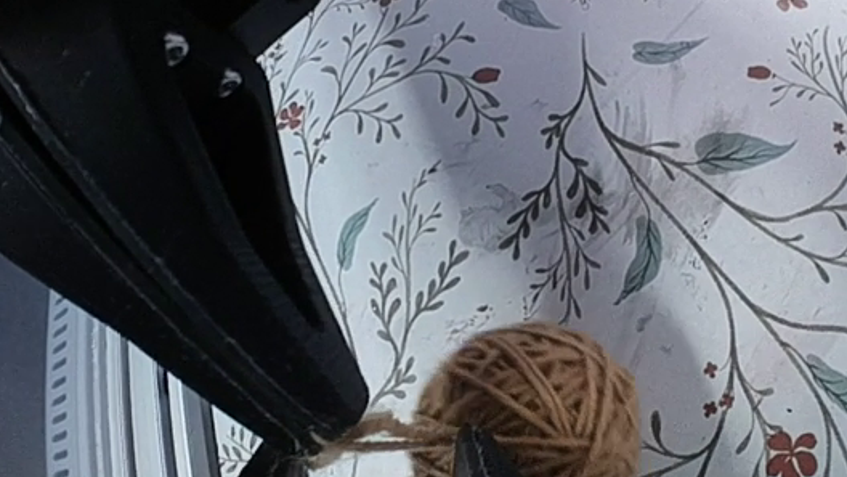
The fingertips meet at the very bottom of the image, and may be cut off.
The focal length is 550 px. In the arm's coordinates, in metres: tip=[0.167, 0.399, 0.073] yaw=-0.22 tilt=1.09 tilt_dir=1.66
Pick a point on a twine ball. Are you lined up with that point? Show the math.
Twine ball: at (534, 384)
Spot straight below the gripper: (375, 454)
Offset right in the image: about 0.027 m
Offset up in the image: about 0.012 m
Image right, in the arm's axes = (cos(yaw), sin(yaw)) = (cos(-0.22), sin(-0.22)) = (0.976, -0.218)
Image up, in the arm's axes = (-sin(yaw), cos(yaw)) = (0.218, 0.976)
Move = offset right * image right + offset up * image up = 0.027 * (0.976, -0.218) + 0.012 * (0.218, 0.976) = (0.029, 0.006) m
New position = tip + move = (0.167, 0.399) + (0.029, 0.006) = (0.196, 0.405) m
Distance to move = sqrt(0.029^2 + 0.006^2) = 0.030 m
Lined up (within 0.02 m)? 0.030 >= 0.02, so no
